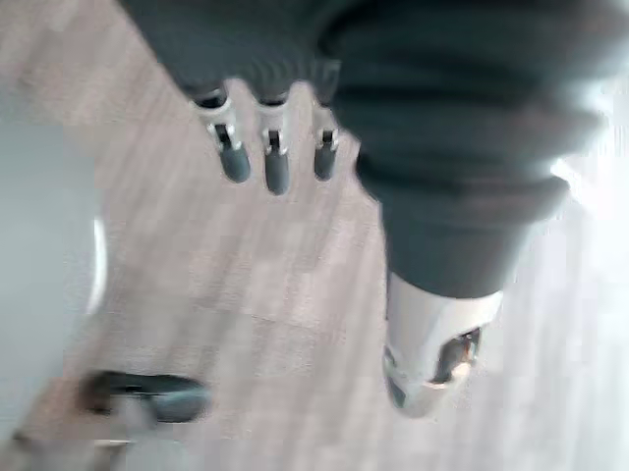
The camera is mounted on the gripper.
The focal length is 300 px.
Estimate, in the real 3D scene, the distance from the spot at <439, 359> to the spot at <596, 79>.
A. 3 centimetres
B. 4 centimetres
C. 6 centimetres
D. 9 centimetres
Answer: D. 9 centimetres
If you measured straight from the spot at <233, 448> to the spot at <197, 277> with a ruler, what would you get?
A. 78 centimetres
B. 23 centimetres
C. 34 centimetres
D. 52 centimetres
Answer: C. 34 centimetres
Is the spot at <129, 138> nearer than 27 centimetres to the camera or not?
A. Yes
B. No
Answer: B. No
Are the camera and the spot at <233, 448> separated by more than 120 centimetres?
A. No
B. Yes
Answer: A. No
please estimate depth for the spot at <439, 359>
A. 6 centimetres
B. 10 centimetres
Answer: B. 10 centimetres
